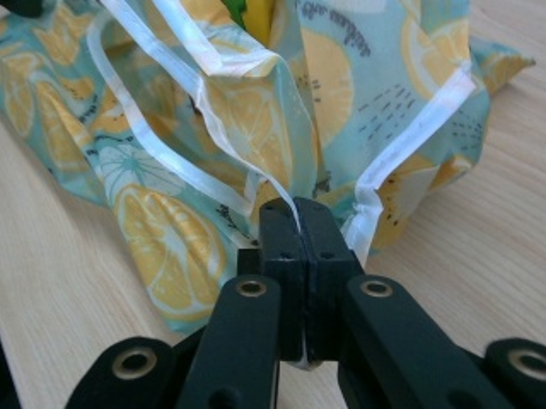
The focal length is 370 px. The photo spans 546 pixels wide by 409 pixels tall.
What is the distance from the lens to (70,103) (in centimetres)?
19.9

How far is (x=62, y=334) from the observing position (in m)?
0.164

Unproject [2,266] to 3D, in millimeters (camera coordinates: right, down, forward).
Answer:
(-143, 33, 188)

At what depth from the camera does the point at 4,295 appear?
17.9 cm

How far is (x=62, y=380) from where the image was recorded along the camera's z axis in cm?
15.3

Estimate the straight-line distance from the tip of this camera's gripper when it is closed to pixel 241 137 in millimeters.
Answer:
32

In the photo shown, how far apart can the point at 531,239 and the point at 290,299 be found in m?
0.143

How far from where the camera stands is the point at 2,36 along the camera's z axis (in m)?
0.231

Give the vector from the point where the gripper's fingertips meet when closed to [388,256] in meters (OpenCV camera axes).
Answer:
(0.048, 0.015, 0.059)

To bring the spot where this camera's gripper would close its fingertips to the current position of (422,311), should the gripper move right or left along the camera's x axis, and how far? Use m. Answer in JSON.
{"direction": "right", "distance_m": 0.022}

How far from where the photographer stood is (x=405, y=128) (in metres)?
0.124

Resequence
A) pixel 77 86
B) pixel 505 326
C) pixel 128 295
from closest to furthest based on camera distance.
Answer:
pixel 505 326 < pixel 128 295 < pixel 77 86

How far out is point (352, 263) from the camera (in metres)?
0.079

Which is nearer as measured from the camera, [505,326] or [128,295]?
[505,326]

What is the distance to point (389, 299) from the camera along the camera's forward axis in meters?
0.068

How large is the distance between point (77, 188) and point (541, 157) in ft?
0.805

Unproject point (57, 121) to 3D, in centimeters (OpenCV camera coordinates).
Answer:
(-11.8, -4.5, 19.6)

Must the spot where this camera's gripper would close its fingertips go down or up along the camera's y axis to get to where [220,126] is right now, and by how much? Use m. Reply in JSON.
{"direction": "up", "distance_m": 0.032}

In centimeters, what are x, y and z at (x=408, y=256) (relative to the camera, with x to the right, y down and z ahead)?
(6.1, 2.4, 17.1)

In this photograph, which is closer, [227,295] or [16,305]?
[227,295]

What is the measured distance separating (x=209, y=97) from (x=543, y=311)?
0.154 m

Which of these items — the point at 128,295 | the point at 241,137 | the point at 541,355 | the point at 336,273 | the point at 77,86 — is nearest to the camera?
the point at 541,355

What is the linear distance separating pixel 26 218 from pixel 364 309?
21.1cm

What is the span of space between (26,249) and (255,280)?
175mm

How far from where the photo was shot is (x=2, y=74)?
0.220 meters

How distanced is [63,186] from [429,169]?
0.606ft

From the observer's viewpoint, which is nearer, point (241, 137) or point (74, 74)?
point (241, 137)
